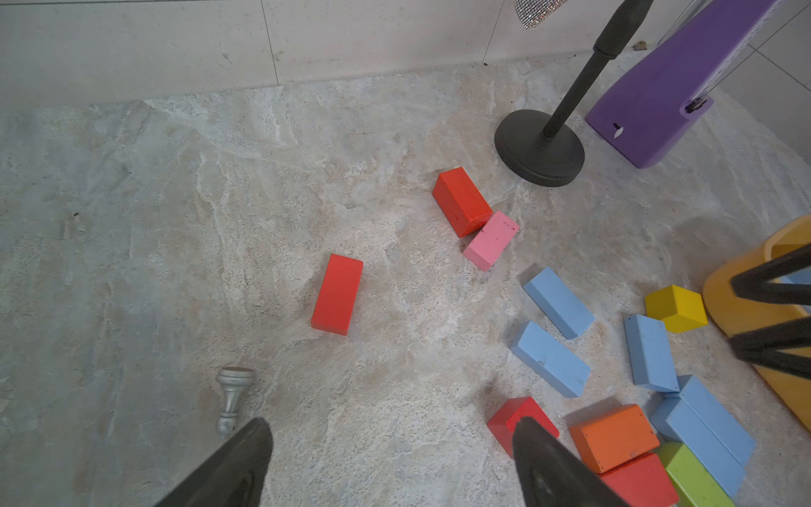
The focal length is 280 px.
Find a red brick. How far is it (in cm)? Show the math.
Location: (336, 294)
Endpoints: (328, 331), (347, 257)
Span in the image = √((347 - 328)² + (331 - 257)²) = 76 px
Actual span ≈ 5.9 cm
Depth = focal length × actual span / span in the image = 280 × 5.9 / 76 = 21.7 cm
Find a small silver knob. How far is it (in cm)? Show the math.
Location: (232, 395)
Endpoints: (235, 367), (235, 425)
Span in the image = 425 - 367 = 58 px
Actual span ≈ 3.7 cm
Depth = focal length × actual span / span in the image = 280 × 3.7 / 58 = 17.9 cm
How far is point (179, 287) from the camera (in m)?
0.226
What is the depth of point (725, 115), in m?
0.449
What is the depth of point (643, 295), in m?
0.285
